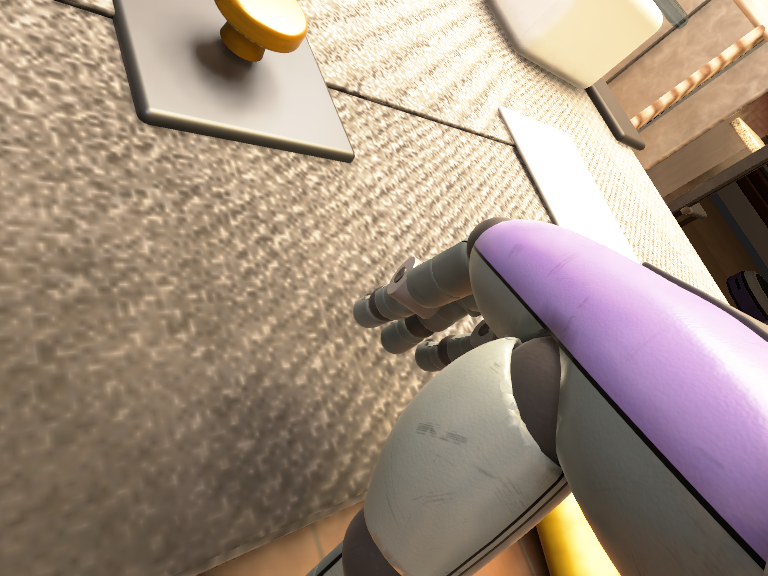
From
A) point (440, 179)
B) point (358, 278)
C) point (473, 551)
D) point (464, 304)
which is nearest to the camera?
point (473, 551)

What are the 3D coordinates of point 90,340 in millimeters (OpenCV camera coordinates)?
(-107, 19, 184)

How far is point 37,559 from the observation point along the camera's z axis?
5.75 inches

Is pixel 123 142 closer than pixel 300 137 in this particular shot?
Yes

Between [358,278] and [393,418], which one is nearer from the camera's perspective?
[393,418]

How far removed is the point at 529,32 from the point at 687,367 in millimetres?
771

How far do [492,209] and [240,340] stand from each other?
28.9cm

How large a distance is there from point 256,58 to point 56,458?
9.64 inches

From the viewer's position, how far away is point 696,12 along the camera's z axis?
2.082 meters

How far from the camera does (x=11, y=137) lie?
0.201m

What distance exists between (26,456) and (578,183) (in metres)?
0.596

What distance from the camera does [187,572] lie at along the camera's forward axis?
17.0 cm

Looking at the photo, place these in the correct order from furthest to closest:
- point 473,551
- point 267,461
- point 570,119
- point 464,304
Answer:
point 570,119 → point 267,461 → point 464,304 → point 473,551

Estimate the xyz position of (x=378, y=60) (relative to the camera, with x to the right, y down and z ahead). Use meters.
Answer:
(-0.005, -0.197, 0.436)

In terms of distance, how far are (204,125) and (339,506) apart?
0.200m

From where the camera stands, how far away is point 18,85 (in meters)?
0.214

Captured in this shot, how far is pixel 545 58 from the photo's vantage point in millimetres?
762

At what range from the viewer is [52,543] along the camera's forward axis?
0.491 ft

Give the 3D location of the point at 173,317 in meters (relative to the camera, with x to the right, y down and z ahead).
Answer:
(-0.087, 0.012, 0.208)

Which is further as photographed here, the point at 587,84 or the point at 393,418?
the point at 587,84

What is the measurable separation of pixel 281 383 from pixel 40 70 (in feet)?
0.578

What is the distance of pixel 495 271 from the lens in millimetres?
107

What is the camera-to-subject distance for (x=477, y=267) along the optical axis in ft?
0.376
